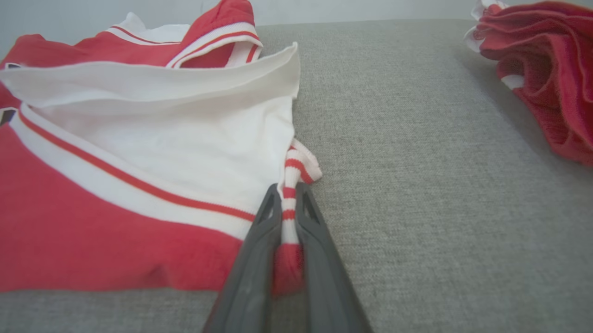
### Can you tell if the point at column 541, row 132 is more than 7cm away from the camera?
Yes

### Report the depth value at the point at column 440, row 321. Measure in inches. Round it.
3

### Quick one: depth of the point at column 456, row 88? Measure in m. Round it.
0.16

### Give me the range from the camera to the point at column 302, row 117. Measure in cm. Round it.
14

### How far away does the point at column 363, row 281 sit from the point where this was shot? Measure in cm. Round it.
8

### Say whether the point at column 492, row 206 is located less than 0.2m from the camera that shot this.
Yes

